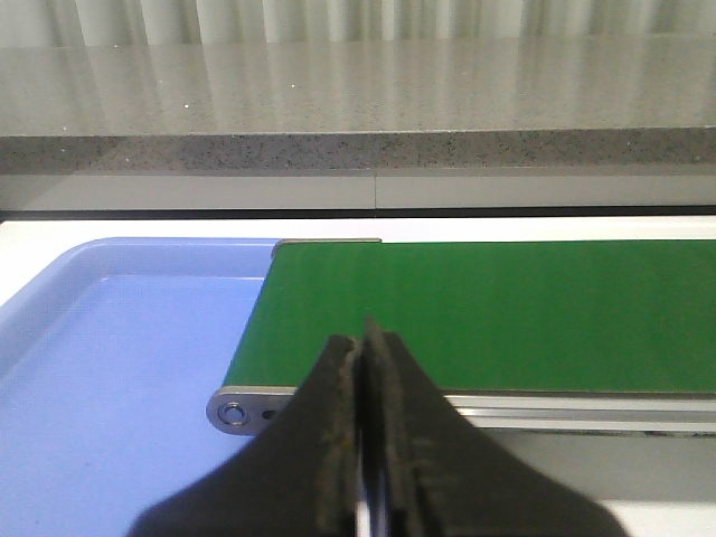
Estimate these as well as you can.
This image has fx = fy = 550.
1. how far away is the spot at pixel (96,417) from the camera in this shot
Tell me briefly.
Looks like 34.6cm.
2. How much further away from here is the spot at pixel (309,179) than the spot at pixel (625,416)? Tell me briefly.
It's 32.3cm farther away.
3. How far away from the viewer does the spot at pixel (166,132) sit? Tell me briefly.
The camera is 56.9cm from the spot at pixel (166,132).
4. Now determine: the spot at pixel (142,308) or the spot at pixel (677,258), which is farther from the camera? Tell me briefly.
I think the spot at pixel (142,308).
